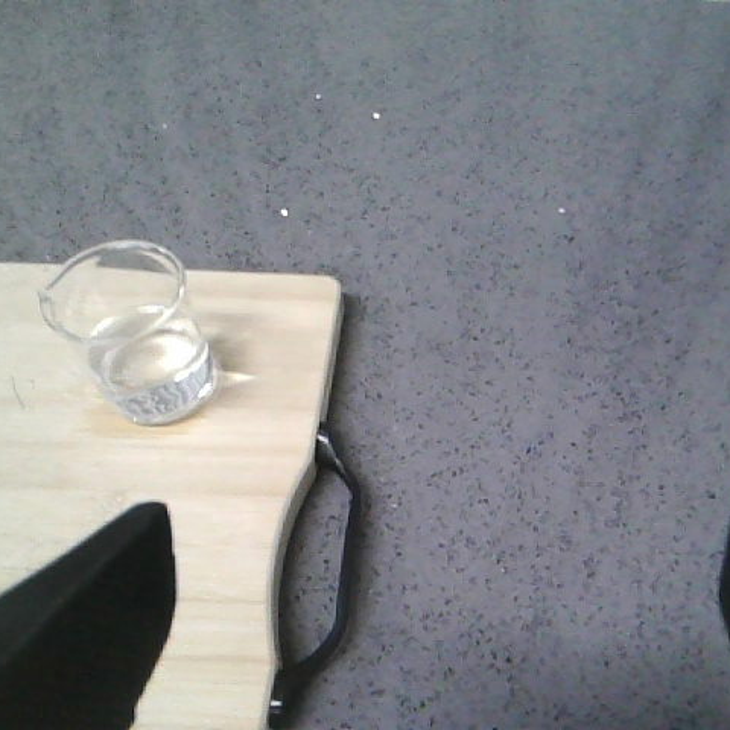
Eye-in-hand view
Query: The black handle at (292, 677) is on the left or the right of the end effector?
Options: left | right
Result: left
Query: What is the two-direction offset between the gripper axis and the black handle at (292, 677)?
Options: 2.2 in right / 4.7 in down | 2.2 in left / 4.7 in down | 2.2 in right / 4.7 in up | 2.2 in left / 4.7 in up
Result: 2.2 in left / 4.7 in down
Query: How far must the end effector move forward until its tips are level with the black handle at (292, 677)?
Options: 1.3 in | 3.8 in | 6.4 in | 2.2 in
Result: 3.8 in
